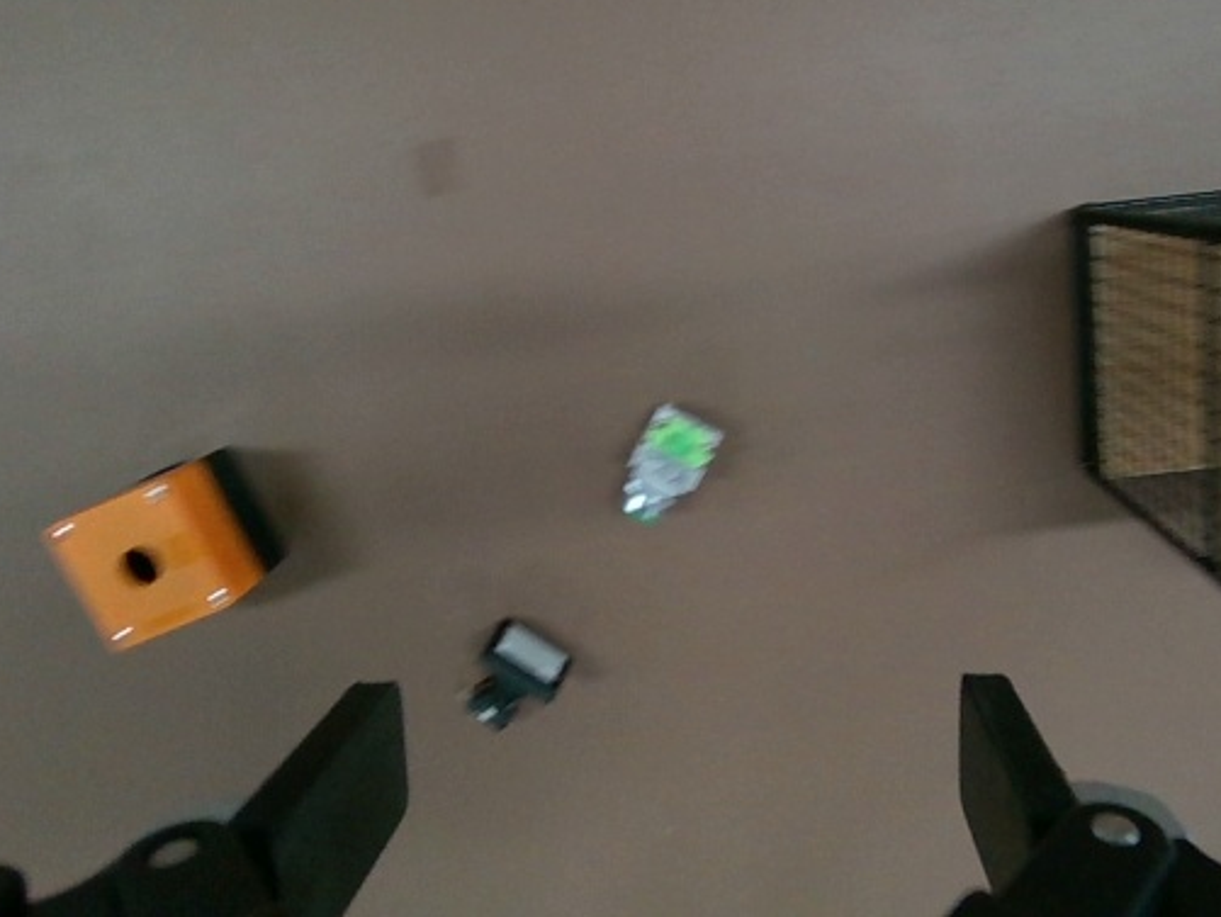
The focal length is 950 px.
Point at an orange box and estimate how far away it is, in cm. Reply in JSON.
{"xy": [159, 555], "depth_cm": 48.7}
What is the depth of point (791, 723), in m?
0.59
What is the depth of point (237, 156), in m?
0.52
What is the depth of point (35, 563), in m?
0.56
